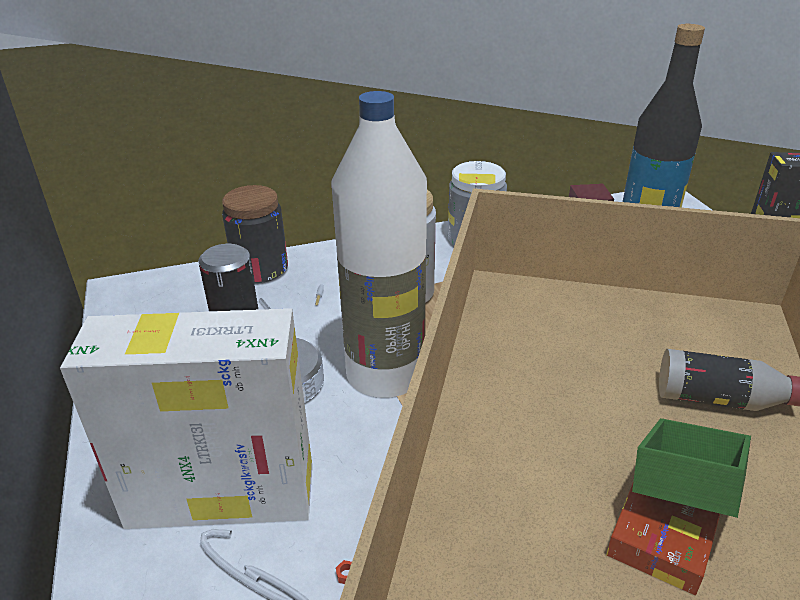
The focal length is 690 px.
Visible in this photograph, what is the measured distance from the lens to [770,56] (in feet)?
9.326

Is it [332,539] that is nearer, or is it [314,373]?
[332,539]

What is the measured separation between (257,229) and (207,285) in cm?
16.4

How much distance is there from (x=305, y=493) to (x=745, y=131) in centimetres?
305.2

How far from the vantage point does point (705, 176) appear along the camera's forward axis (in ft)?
9.149

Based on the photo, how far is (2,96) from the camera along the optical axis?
763 millimetres

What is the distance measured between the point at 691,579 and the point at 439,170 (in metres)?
2.444

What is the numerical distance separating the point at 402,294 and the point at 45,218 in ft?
1.592

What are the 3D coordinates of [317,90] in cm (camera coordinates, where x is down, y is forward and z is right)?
(-111.4, 368.3, -43.9)

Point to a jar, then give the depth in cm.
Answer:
(257,229), 86.9 cm

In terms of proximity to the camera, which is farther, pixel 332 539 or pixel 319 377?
pixel 319 377

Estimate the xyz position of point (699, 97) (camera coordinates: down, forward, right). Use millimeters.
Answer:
(-890, 3042, 1316)

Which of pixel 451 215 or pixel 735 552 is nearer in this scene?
pixel 735 552

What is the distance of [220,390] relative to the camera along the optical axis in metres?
0.520

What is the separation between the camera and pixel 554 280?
912mm

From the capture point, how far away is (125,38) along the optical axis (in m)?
4.256

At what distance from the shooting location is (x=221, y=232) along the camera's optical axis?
8.114 feet

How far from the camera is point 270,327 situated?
1.752ft
